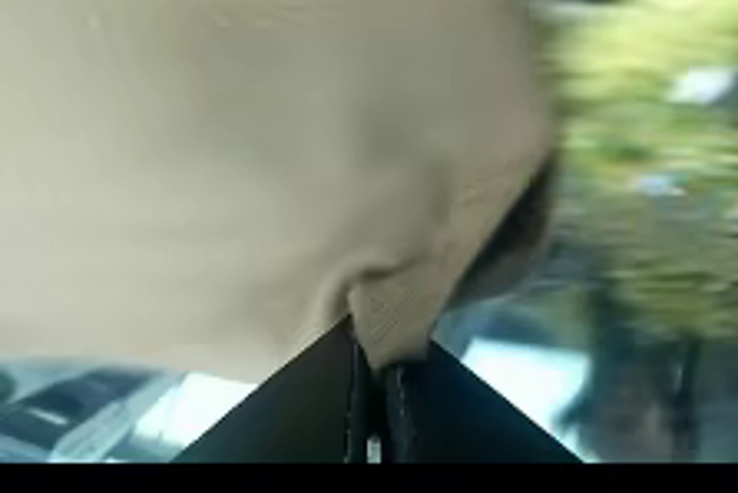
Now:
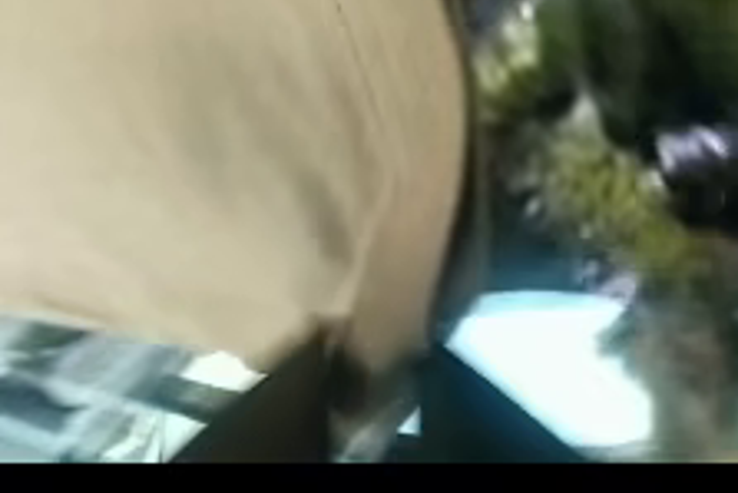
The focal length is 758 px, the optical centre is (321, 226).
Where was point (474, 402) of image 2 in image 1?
on the gripper
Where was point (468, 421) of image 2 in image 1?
on the gripper
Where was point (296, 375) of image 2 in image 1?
on the gripper
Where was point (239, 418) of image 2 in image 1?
on the gripper
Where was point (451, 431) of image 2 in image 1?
on the gripper
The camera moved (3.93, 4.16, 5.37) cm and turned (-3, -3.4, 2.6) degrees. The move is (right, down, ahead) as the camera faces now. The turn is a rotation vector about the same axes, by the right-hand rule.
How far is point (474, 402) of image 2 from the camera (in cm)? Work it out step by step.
In image 1: it moves with the camera, so can't triangulate
Depth: about 12.0 cm
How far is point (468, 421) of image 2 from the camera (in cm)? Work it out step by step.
In image 1: it moves with the camera, so can't triangulate
Depth: about 11.4 cm
